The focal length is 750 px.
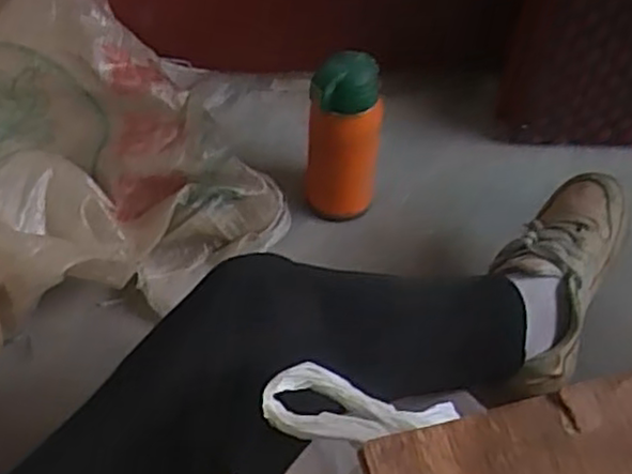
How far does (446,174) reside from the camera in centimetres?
99.0

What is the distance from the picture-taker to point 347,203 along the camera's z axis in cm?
87.8

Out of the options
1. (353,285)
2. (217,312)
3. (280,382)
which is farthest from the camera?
(353,285)

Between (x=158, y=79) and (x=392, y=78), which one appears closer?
(x=158, y=79)

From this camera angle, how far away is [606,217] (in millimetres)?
764

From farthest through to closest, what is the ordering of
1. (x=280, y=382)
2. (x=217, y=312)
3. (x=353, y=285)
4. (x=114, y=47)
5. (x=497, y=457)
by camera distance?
(x=114, y=47) → (x=353, y=285) → (x=217, y=312) → (x=280, y=382) → (x=497, y=457)

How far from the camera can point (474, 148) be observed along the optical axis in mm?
1020

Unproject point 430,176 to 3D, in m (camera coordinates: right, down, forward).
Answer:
(0.151, -0.081, 0.995)

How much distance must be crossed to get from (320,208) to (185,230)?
16.5 centimetres

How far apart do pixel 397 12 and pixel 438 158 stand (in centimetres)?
22.1

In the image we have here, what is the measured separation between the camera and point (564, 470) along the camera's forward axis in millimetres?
322

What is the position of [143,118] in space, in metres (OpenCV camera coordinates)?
(-0.202, -0.139, 0.870)

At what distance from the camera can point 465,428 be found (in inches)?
12.94

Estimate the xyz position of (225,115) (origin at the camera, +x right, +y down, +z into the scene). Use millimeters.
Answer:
(-132, -177, 1081)

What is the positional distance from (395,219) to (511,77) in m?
0.258

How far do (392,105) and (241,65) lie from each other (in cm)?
26.4

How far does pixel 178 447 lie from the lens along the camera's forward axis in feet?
1.368

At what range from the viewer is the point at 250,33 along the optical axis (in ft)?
3.656

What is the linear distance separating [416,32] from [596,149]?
304 mm

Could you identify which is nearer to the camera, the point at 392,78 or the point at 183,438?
the point at 183,438

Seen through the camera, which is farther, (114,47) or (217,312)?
(114,47)

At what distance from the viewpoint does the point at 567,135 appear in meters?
0.980

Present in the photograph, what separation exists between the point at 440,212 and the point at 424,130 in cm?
16.3
